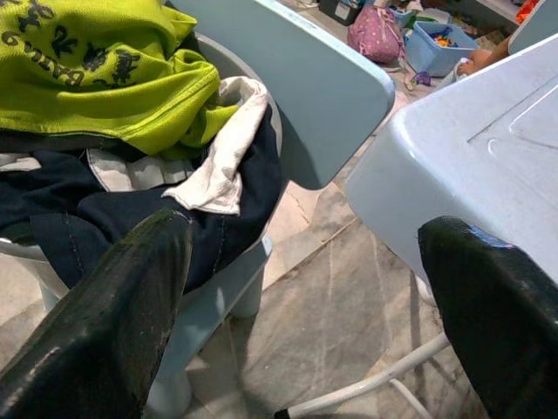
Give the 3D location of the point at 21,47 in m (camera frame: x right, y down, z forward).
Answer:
(-0.193, -0.120, 0.260)

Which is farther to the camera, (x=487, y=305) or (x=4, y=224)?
(x=4, y=224)

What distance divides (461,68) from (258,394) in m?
1.28

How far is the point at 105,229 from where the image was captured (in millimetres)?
246

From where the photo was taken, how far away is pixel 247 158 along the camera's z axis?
301 millimetres

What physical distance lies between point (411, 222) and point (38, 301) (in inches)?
35.51

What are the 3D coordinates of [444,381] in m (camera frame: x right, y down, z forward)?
(0.422, 0.445, 0.889)

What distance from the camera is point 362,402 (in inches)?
32.98

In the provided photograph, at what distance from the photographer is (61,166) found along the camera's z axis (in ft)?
0.90

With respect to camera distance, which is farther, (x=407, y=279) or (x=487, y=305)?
(x=407, y=279)

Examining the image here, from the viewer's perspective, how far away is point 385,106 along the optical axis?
0.38 m

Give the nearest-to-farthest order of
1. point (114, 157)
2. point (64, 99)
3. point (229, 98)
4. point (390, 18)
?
point (64, 99), point (114, 157), point (229, 98), point (390, 18)

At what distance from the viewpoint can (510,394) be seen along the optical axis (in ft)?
0.22

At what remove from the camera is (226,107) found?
34.4cm

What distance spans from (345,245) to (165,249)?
98.2cm

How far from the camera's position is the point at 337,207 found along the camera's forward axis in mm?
1099

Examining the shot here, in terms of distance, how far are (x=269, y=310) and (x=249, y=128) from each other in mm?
654

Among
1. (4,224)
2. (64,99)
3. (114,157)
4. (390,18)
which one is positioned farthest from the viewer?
(390,18)

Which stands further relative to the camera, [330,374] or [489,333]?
[330,374]

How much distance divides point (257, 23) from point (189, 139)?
0.17m

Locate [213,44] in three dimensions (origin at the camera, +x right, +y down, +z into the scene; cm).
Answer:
(-8.0, -19.7, 42.2)

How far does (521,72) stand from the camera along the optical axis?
0.646 feet
